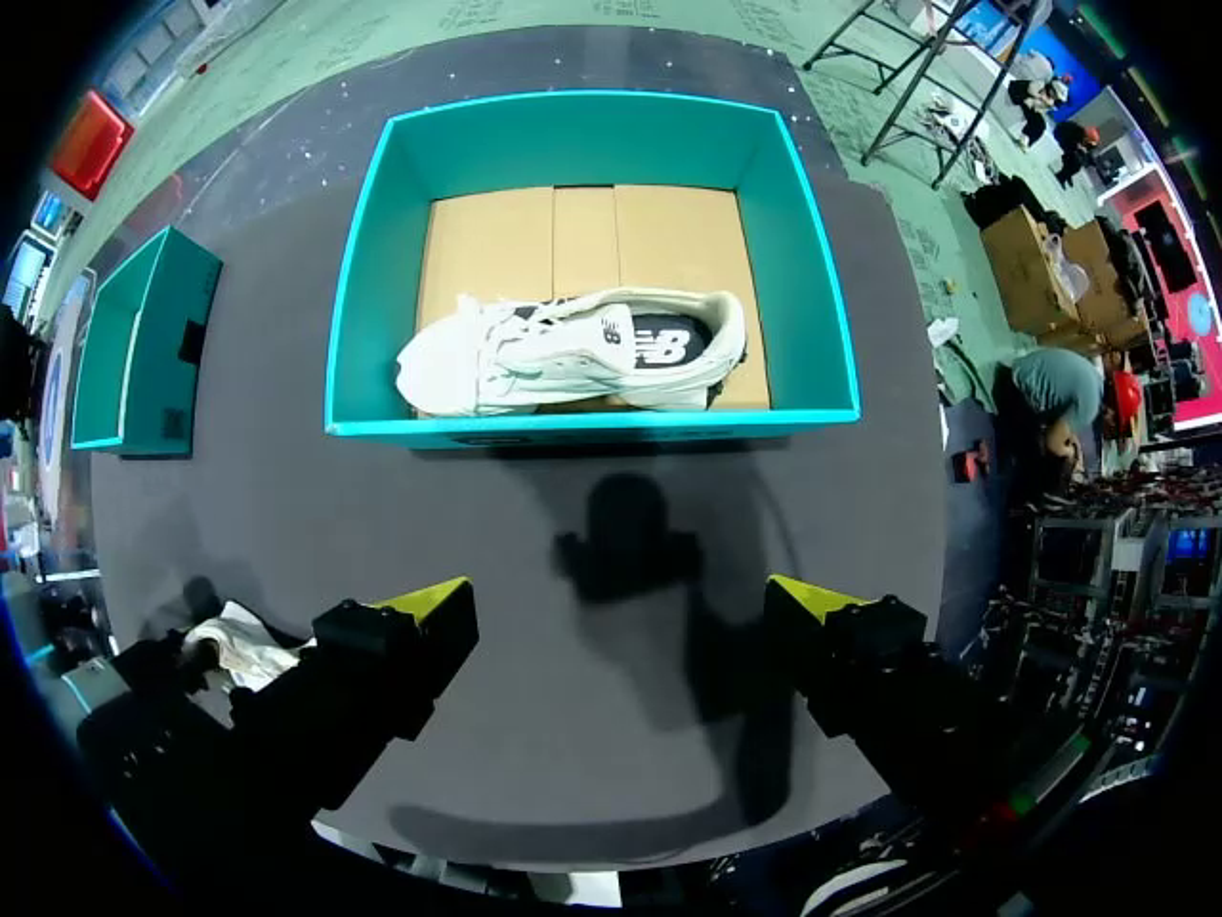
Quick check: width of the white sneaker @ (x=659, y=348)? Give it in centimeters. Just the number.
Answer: 7.2
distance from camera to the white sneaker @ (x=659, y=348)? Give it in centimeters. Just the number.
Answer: 33.3
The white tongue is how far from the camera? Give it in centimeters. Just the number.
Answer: 28.5
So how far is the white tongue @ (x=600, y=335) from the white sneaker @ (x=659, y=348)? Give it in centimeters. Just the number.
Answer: 6.7
